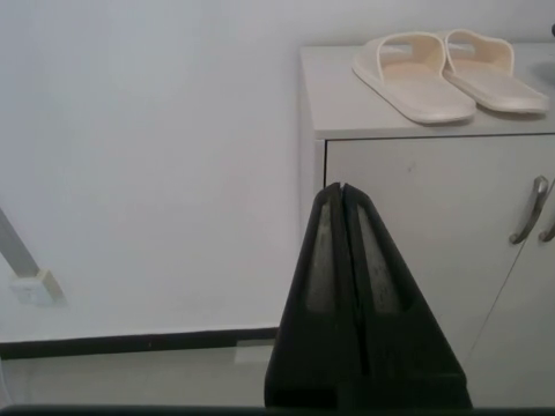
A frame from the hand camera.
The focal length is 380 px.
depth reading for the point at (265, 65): 0.519 m.
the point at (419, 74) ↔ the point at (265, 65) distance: 0.232 m.
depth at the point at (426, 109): 0.296 m.
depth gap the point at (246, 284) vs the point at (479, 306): 0.312 m.
